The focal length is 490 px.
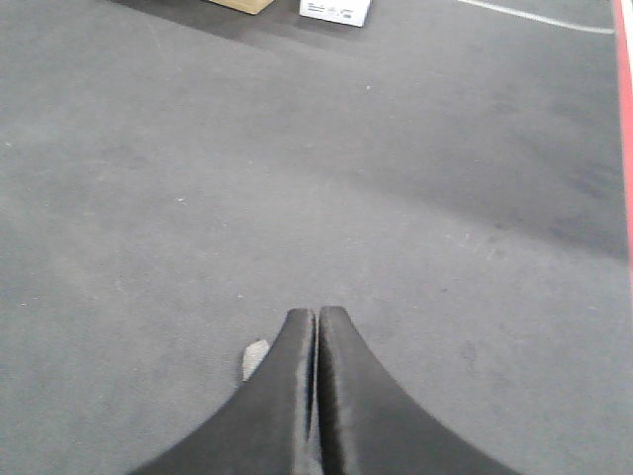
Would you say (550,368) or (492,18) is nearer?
(550,368)

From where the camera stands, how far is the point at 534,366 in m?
0.559

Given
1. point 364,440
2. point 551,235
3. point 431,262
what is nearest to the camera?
point 364,440

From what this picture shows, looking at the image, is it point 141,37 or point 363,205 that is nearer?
point 363,205

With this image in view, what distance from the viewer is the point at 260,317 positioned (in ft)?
1.855

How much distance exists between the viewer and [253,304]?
577 mm

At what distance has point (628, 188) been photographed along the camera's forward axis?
780 millimetres

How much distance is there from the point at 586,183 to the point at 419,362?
443 millimetres

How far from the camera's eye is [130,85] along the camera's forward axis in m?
0.841

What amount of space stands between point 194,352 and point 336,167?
1.164 ft

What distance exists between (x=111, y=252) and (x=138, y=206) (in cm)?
8.1

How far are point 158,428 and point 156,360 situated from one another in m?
0.071

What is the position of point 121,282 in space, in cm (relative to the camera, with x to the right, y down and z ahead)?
(-23.0, 7.3, 58.0)

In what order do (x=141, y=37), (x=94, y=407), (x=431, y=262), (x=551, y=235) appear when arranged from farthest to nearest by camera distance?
1. (x=141, y=37)
2. (x=551, y=235)
3. (x=431, y=262)
4. (x=94, y=407)

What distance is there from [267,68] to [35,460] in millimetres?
706

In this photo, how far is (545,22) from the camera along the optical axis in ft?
3.765

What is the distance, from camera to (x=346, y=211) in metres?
0.692

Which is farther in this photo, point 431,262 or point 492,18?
point 492,18

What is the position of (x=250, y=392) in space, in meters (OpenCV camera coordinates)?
(-0.011, 0.030, 0.085)

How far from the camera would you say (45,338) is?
527mm

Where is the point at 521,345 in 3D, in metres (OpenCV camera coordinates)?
(0.240, 0.147, 0.575)

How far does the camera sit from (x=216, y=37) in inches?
38.41

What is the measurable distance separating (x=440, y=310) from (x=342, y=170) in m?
0.263
